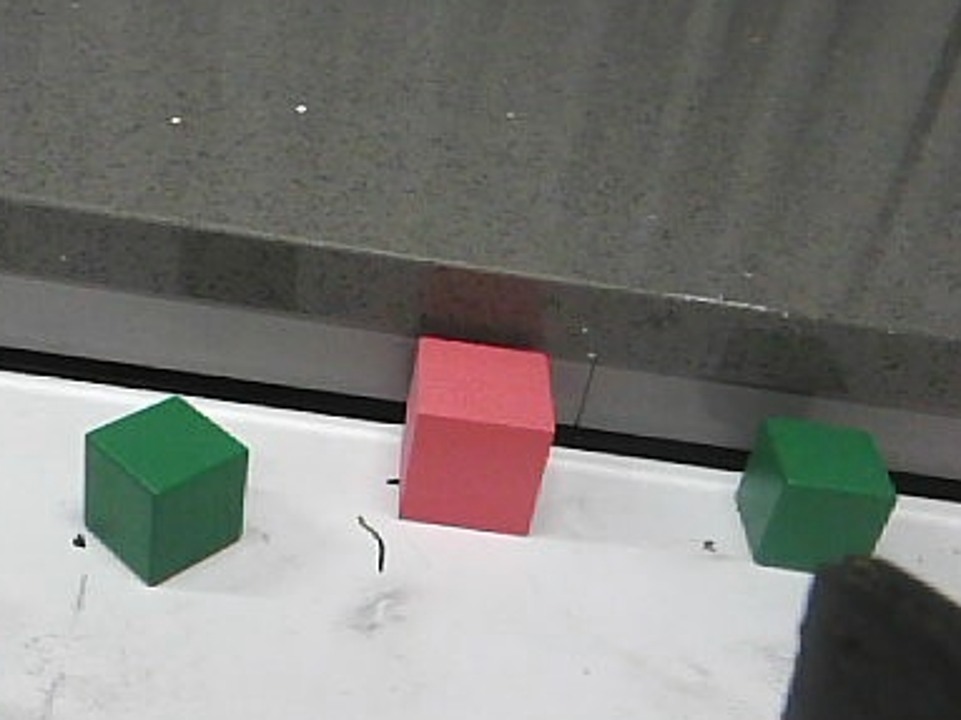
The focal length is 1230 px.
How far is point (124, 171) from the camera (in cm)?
58.4
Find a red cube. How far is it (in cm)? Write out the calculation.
Pixel: (480, 417)
Endpoints: (466, 524), (490, 348)
Span in pixels = sqrt((490 - 466)**2 + (524 - 348)**2) = 178 px
Real span ~ 7.9 cm
Distance = focal length * real span / span in pixels = 1230 * 7.9 / 178 = 54.6 cm
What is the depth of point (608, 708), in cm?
47.0
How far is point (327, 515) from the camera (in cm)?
53.9
